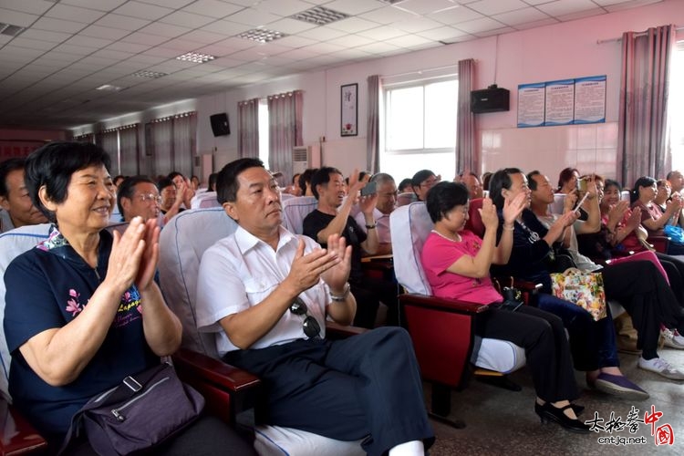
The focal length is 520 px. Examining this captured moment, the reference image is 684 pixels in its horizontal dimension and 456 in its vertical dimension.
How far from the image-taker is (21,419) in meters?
1.23

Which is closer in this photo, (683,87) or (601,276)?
(601,276)

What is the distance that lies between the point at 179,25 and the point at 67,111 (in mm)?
8158

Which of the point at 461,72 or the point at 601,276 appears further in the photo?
the point at 461,72

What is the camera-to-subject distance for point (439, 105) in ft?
24.7

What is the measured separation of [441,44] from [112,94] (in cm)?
698

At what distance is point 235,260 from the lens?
5.69 ft

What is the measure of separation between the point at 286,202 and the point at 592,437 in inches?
87.4

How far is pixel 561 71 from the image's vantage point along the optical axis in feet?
20.0

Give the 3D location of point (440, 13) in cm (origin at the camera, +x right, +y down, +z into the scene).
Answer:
(108, -236, 572)

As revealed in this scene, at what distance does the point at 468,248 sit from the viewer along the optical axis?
2641 millimetres

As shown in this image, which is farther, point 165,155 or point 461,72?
point 165,155

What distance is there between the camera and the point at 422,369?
246 centimetres

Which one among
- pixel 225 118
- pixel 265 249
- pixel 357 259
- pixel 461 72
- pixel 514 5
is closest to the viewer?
pixel 265 249

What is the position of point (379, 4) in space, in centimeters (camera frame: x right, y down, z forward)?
(40, -234, 545)

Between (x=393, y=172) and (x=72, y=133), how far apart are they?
13.1m

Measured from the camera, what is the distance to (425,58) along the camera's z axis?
289 inches

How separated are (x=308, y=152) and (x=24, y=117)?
29.5 ft

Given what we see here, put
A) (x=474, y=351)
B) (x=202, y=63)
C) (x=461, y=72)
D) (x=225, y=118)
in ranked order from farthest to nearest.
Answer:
(x=225, y=118) → (x=202, y=63) → (x=461, y=72) → (x=474, y=351)

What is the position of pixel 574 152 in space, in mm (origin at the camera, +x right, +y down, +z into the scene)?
(2709, -878, 6082)

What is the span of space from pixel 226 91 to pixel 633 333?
8.92 metres

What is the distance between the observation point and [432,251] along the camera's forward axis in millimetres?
2498

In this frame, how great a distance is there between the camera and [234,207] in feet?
6.25
